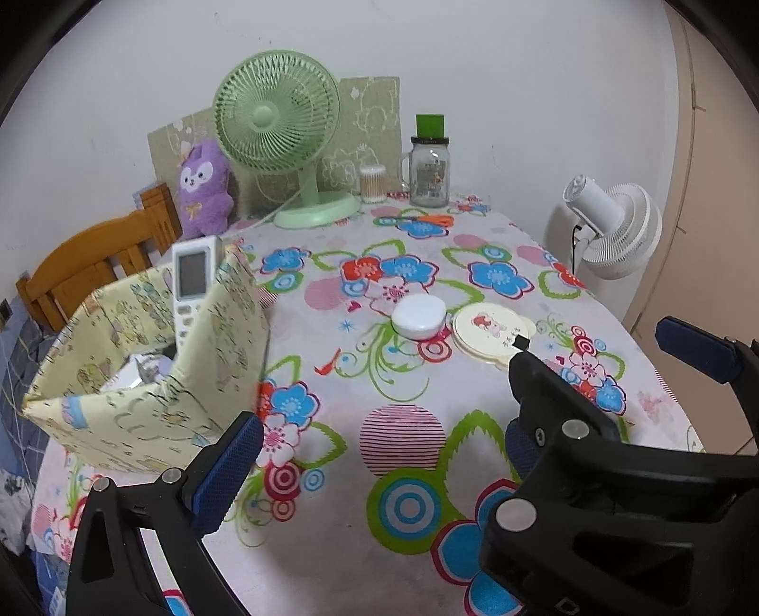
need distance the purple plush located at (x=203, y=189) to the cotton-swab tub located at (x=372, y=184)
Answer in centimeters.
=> 35.1 cm
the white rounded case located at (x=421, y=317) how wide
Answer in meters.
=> 0.047 m
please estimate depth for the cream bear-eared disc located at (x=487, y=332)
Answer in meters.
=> 0.248 m
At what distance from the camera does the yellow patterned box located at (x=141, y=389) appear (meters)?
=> 0.101 m
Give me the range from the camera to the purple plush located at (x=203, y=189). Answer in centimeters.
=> 45.8 cm
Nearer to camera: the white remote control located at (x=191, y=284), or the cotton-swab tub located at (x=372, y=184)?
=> the white remote control
